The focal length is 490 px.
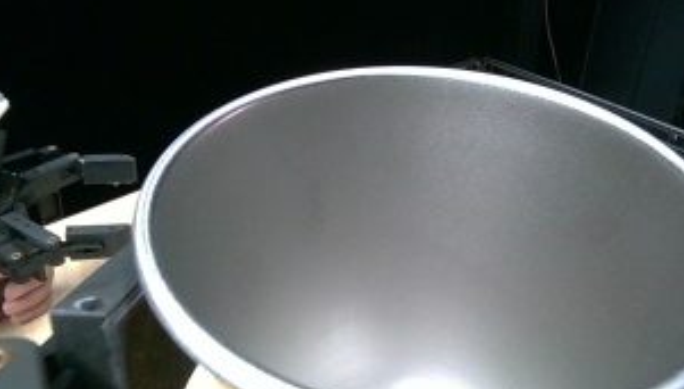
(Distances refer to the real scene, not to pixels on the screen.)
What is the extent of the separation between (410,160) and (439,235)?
24 millimetres

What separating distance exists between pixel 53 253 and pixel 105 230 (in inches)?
1.32

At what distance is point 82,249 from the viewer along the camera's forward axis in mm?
337

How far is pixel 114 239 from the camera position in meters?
0.340

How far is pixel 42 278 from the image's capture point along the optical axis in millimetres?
393

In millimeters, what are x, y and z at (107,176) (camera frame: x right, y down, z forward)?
(-195, -15, 420)

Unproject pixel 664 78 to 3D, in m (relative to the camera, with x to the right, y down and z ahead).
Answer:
(0.952, -0.342, 1.405)

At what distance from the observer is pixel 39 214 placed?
394mm

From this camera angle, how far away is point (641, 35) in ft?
4.517

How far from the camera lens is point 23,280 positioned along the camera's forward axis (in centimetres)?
32.9

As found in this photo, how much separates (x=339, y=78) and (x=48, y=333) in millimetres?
384

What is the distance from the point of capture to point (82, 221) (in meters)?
0.509

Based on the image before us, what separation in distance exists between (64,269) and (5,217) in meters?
0.132

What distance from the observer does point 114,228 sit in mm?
343

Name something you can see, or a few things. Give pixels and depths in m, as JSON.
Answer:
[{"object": "cup", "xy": [430, 255], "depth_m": 0.143}]
